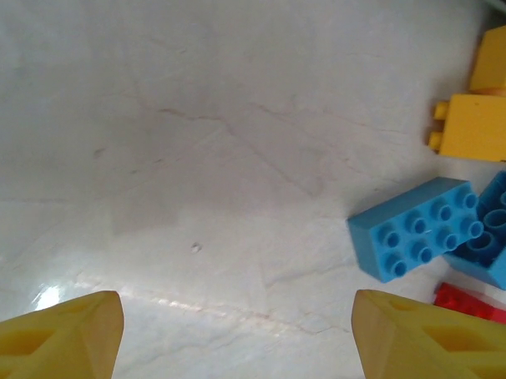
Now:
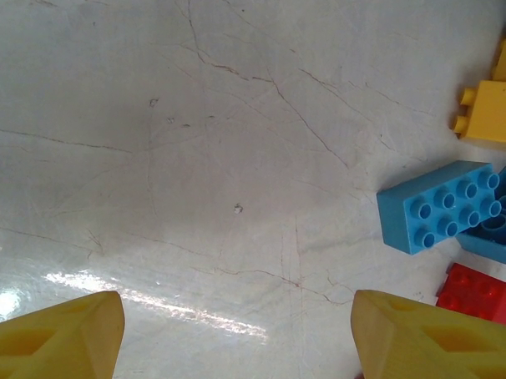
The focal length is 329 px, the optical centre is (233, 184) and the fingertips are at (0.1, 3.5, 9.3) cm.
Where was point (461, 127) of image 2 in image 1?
[435, 145]
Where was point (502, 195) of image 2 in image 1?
[491, 210]
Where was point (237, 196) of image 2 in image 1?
[194, 236]
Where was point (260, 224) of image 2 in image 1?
[220, 261]
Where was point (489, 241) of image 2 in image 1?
[473, 263]
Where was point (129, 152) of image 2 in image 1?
[78, 203]
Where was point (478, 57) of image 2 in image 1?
[452, 68]
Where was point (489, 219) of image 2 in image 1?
[472, 240]
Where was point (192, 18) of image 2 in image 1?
[130, 66]
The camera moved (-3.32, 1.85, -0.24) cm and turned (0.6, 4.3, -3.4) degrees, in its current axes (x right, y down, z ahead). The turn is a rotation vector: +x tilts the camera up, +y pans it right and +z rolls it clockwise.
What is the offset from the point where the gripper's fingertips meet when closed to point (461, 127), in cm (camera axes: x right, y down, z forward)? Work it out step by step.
Same point in image 1: (435, 145)
Lens distortion: small
Corrected for the turn = (435, 145) rotated by (-0.6, -4.3, 3.4) degrees = (404, 161)
Parallax in x = 404 - 461 = -57 px
Pixels from centre = 404 - 233 = 171 px
Depth = (focal length * move right - pixels from centre * move ahead) / parallax = (329 * (-3.32) - 171 * (-0.24)) / (-57) = (-1092.28 - (-41.04)) / (-57) = -1051.24 / (-57) = 18.4 cm
Right of the camera = (x - centre x) * depth / focal length = (461 - 233) * 18.4 / 329 = 12.8 cm
Down from the camera = (y - centre y) * depth / focal length = (127 - 184) * 18.4 / 329 = -3.2 cm
From the fingertips = (right, down, depth) - fingertips = (12.8, -3.2, 18.4) - (0.1, 3.5, 9.3) = (12.7, -6.7, 9.1) cm
Is that point where the fingertips would close? no
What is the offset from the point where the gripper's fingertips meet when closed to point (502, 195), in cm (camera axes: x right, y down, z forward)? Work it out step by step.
Same point in image 1: (491, 210)
Lens distortion: small
Corrected for the turn = (491, 210) rotated by (-0.6, -4.3, 3.4) degrees = (452, 226)
Parallax in x = 452 - 502 = -50 px
Pixels from centre = 452 - 233 = 219 px
Depth = (focal length * move right - pixels from centre * move ahead) / parallax = (329 * (-3.32) - 219 * (-0.24)) / (-50) = (-1092.28 - (-52.56)) / (-50) = -1039.72 / (-50) = 20.8 cm
Right of the camera ~ 17.2 cm
Down from the camera ~ 0.7 cm
From the fingertips = (right, down, depth) - fingertips = (17.2, 0.7, 20.8) - (0.1, 3.5, 9.3) = (17.1, -2.8, 11.5) cm
Is that point where the fingertips would close? no
